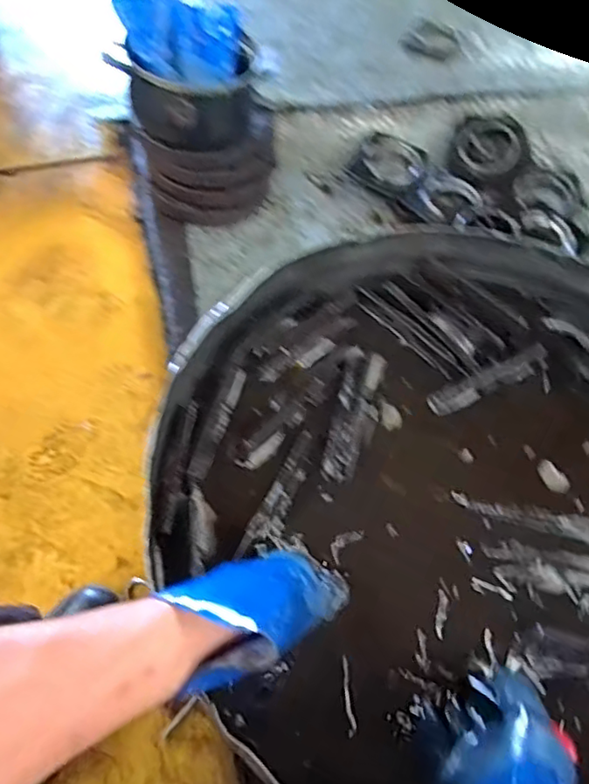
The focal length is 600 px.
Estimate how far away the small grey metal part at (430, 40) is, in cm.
159.3
